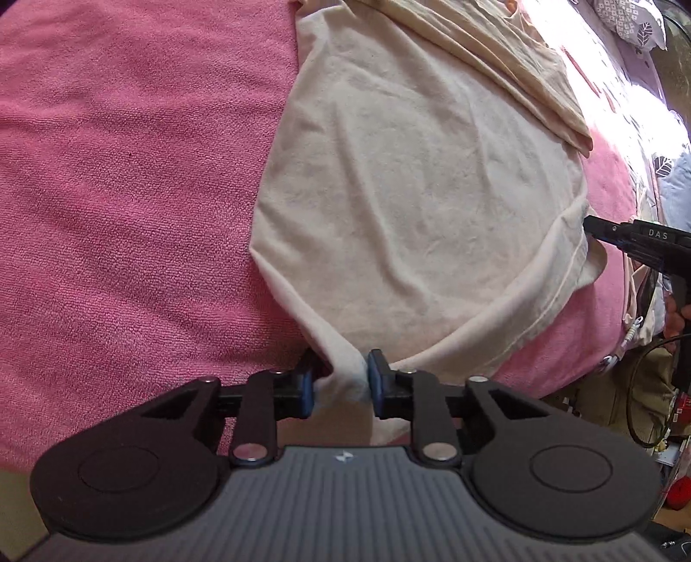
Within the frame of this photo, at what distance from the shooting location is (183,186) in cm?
13.7

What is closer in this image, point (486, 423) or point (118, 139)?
point (486, 423)

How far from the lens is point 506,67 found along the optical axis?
10.40 inches

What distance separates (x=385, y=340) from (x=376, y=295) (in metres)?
0.02

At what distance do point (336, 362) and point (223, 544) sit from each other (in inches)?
3.80

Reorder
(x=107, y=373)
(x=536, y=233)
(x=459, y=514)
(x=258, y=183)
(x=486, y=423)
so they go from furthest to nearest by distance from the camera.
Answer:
(x=536, y=233) → (x=258, y=183) → (x=107, y=373) → (x=486, y=423) → (x=459, y=514)

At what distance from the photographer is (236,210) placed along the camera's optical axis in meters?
0.15

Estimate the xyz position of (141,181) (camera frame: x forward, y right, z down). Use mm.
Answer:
(126, -97, -47)

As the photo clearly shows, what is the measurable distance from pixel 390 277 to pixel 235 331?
8.7cm

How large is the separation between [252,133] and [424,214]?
4.52 inches

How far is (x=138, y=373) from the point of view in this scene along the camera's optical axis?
0.399 ft

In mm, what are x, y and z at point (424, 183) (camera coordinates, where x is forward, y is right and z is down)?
(201, 51, -64)

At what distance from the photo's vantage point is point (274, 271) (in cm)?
15.2

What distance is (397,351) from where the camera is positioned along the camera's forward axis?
17.3cm

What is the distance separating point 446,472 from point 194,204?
0.15 metres

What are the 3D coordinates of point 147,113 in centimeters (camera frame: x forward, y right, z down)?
(12.4, -10.1, -8.5)

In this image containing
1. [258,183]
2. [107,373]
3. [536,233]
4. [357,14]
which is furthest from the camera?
[536,233]

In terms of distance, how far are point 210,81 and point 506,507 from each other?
20.9 cm

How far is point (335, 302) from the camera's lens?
0.17 meters

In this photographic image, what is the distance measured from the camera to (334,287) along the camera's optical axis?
0.555ft

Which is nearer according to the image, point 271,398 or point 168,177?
point 271,398

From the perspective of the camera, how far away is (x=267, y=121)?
0.16 metres

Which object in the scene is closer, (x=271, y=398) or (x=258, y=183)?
(x=271, y=398)
